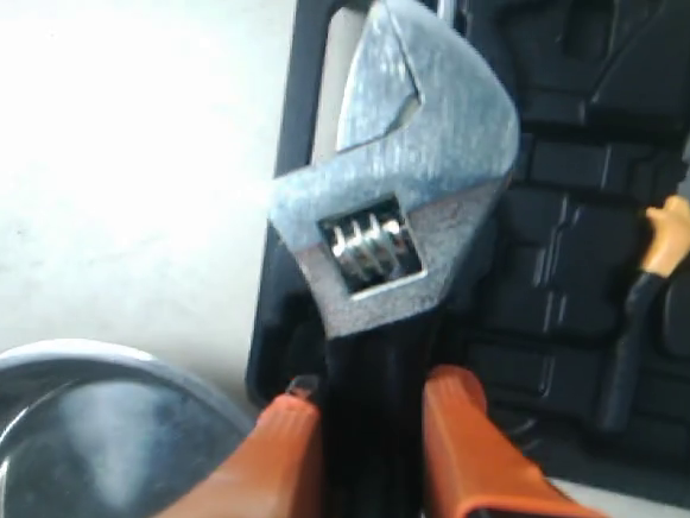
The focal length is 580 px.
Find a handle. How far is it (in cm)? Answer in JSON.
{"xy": [673, 220], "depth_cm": 22.6}
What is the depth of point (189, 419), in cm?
28.8
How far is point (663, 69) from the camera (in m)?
0.223
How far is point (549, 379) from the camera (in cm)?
23.9
